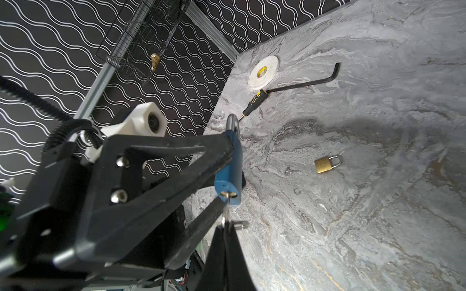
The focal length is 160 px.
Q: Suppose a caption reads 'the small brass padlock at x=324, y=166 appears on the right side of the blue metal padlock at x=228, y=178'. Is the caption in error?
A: No
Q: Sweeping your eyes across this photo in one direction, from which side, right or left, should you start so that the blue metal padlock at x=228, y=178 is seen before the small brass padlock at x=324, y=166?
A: Left
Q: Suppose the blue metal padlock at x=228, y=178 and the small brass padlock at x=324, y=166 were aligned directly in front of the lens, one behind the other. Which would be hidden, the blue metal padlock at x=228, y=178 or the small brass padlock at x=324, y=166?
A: The small brass padlock
